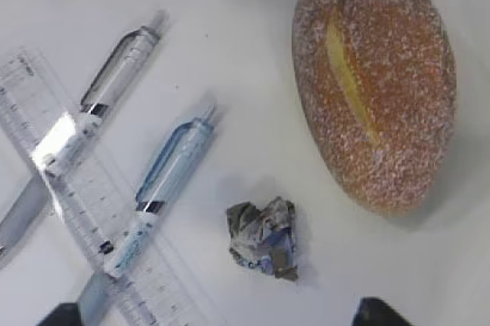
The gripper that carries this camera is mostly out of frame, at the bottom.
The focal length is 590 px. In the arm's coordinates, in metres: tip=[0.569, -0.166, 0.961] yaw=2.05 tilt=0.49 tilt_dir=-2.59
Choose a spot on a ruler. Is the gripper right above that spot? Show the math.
Ruler: at (17, 85)
Going straight down, the gripper lands at: (221, 268)
Error right in the image ≈ -0.098 m
Error up in the image ≈ 0.089 m
Image right, in the arm's axes = (cos(yaw), sin(yaw)) = (cos(2.05), sin(2.05)) = (-0.461, 0.887)
Image up, in the arm's axes = (-sin(yaw), cos(yaw)) = (-0.887, -0.461)
Move = error right × image right + error up × image up = -0.098 × (-0.461, 0.887) + 0.089 × (-0.887, -0.461) = (-0.034, -0.128) m
Goal = tip + move = (0.569, -0.166) + (-0.034, -0.128) = (0.535, -0.294) m
Length of the move = √((-0.034)² + (-0.128)²) = 0.132 m
Lined up (within 0.02 m)? 0.132 ≥ 0.02, so no
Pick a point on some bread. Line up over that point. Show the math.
Bread: at (375, 73)
Going straight down, the gripper lands at: (221, 268)
Error right in the image ≈ 0.061 m
Error up in the image ≈ 0.079 m
Image right, in the arm's axes = (cos(yaw), sin(yaw)) = (cos(2.05), sin(2.05)) = (-0.461, 0.887)
Image up, in the arm's axes = (-sin(yaw), cos(yaw)) = (-0.887, -0.461)
Move = error right × image right + error up × image up = 0.061 × (-0.461, 0.887) + 0.079 × (-0.887, -0.461) = (-0.098, 0.018) m
Goal = tip + move = (0.569, -0.166) + (-0.098, 0.018) = (0.471, -0.148) m
Length of the move = √((-0.098)² + 0.018²) = 0.100 m
Lined up before the move (within 0.02 m)? 0.100 ≥ 0.02, so no
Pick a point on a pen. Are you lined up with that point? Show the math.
Pen: at (130, 53)
Going straight down, the gripper lands at: (221, 268)
Error right in the image ≈ -0.043 m
Error up in the image ≈ 0.104 m
Image right, in the arm's axes = (cos(yaw), sin(yaw)) = (cos(2.05), sin(2.05)) = (-0.461, 0.887)
Image up, in the arm's axes = (-sin(yaw), cos(yaw)) = (-0.887, -0.461)
Move = error right × image right + error up × image up = -0.043 × (-0.461, 0.887) + 0.104 × (-0.887, -0.461) = (-0.072, -0.086) m
Goal = tip + move = (0.569, -0.166) + (-0.072, -0.086) = (0.497, -0.252) m
Length of the move = √((-0.072)² + (-0.086)²) = 0.112 m
Lined up (within 0.02 m)? 0.112 ≥ 0.02, so no
